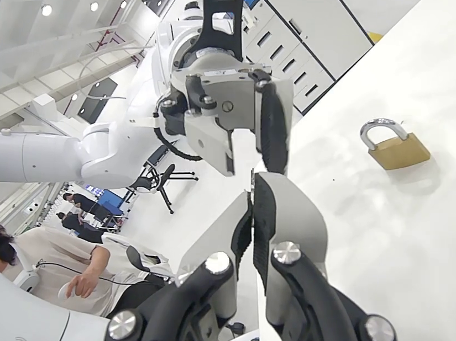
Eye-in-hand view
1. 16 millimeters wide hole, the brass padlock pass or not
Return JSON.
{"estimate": false}
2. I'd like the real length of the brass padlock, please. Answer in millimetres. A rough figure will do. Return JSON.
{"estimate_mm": 59}
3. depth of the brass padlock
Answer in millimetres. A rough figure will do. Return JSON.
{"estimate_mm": 242}
